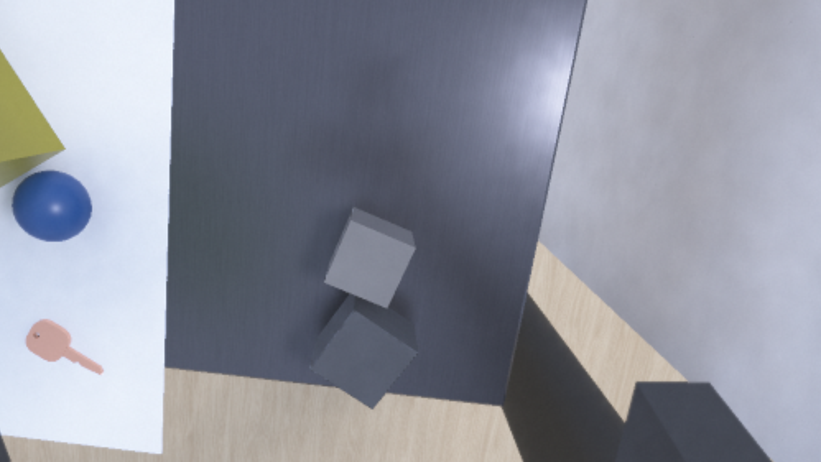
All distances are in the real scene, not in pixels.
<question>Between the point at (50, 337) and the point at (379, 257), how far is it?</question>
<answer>roughly 21.6 cm</answer>
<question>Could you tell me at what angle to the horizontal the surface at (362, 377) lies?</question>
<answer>roughly 0 deg</answer>
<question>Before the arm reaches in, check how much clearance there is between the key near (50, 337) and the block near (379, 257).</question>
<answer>roughly 16.1 cm</answer>
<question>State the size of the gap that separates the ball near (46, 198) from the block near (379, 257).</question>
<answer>roughly 13.6 cm</answer>
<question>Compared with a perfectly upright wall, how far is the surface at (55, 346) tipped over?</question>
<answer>roughly 90 deg</answer>
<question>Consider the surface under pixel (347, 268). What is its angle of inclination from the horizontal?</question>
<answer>roughly 0 deg</answer>
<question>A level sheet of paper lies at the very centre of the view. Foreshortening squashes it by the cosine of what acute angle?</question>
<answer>roughly 14 deg</answer>
